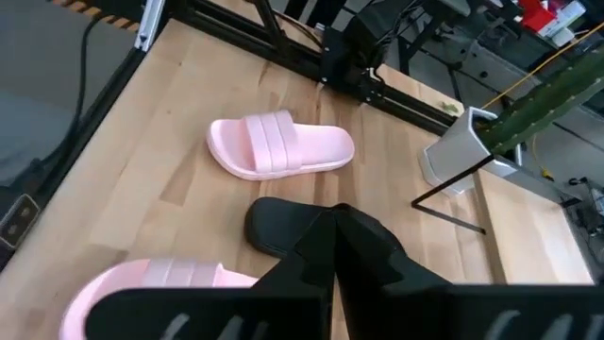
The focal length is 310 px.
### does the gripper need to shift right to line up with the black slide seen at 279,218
No

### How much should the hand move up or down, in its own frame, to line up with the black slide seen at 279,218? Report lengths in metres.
Go 0.151 metres down.

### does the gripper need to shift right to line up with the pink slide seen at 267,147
No

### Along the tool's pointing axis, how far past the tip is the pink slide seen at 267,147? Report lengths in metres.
0.328 metres or so.

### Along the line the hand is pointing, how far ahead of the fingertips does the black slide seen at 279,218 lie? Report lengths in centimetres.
Close to 27.1 centimetres.

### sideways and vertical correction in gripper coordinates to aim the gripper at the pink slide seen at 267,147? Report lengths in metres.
It's 0.070 metres left and 0.068 metres down.

